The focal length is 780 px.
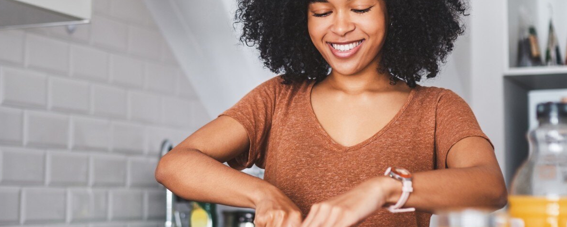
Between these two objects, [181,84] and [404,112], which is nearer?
[404,112]

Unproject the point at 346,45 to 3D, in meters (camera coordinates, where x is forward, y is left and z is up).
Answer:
(1.46, -0.12, 0.13)

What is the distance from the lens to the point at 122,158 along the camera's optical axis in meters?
2.58

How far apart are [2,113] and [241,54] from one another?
98 cm

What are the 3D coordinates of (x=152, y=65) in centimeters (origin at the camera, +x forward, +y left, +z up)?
(274, 46, 17)

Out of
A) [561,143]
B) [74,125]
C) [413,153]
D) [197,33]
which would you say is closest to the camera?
[561,143]

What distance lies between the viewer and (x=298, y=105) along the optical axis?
5.17 feet

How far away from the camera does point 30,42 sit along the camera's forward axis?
2.21 metres

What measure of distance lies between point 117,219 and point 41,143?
1.45 ft

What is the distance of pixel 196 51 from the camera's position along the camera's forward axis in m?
2.89

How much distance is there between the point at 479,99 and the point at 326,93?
4.53ft

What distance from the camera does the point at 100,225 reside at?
247 centimetres

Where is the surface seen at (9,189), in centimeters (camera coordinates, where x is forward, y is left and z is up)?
(213, 77, -21)

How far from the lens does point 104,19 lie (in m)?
2.51

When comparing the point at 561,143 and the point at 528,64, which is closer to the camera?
the point at 561,143

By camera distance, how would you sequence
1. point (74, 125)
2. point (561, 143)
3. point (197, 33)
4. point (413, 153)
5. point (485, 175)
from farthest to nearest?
point (197, 33) → point (74, 125) → point (413, 153) → point (485, 175) → point (561, 143)

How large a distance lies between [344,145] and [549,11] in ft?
6.47

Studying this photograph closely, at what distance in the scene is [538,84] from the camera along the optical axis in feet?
10.0

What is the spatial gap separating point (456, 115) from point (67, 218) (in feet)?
4.52

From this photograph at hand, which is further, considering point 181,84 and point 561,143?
point 181,84

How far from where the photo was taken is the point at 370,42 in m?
1.47

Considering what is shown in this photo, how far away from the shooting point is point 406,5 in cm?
152

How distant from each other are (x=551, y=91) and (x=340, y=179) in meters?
1.65
